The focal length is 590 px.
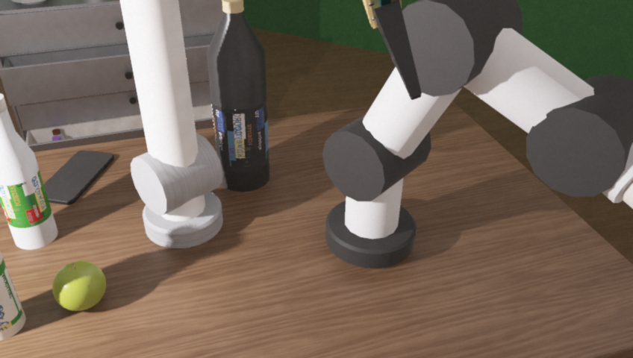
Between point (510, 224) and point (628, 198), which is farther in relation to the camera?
point (510, 224)

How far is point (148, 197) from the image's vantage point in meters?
0.842

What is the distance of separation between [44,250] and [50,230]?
31 millimetres

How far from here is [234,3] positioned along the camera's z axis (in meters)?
0.833

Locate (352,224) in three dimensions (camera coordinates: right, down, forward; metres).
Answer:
(0.052, 0.066, 0.839)

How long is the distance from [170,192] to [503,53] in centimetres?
46.4

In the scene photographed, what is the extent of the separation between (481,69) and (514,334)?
1.132 ft

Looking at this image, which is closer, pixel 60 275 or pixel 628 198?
pixel 628 198

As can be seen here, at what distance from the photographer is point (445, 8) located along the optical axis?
57.8 centimetres

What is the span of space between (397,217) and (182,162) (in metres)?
0.314

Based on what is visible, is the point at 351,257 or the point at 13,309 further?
the point at 351,257

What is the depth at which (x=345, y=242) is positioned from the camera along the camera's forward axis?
82.8 cm

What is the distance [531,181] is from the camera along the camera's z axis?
1.023 m

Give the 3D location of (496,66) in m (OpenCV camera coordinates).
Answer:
(0.188, -0.117, 0.610)

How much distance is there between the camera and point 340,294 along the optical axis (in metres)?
0.794

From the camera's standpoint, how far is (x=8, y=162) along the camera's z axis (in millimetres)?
779

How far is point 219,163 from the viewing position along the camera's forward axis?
2.790 feet
